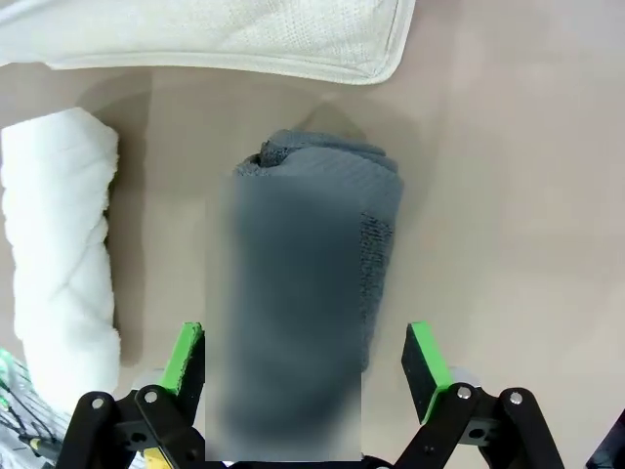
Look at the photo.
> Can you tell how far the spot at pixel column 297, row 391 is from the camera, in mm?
99 mm.
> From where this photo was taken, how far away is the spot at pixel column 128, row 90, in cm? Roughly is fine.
21 cm.
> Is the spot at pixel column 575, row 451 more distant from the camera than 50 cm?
No.
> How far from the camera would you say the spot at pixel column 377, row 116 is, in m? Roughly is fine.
0.19 m.
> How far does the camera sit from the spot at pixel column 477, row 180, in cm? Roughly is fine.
19 cm.
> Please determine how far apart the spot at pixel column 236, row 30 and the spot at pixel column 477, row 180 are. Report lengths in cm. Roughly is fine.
15 cm.
